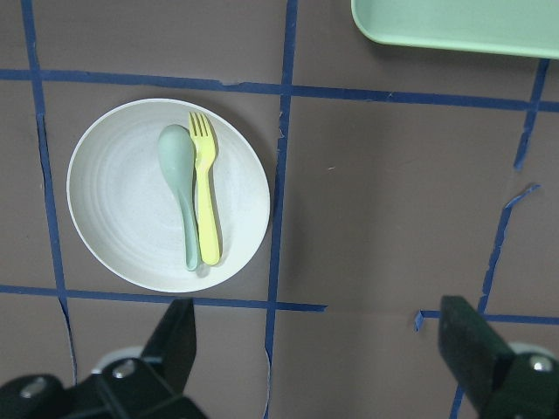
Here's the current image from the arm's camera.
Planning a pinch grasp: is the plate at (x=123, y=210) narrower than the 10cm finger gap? nope
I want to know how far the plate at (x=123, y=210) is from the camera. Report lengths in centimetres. 42.8
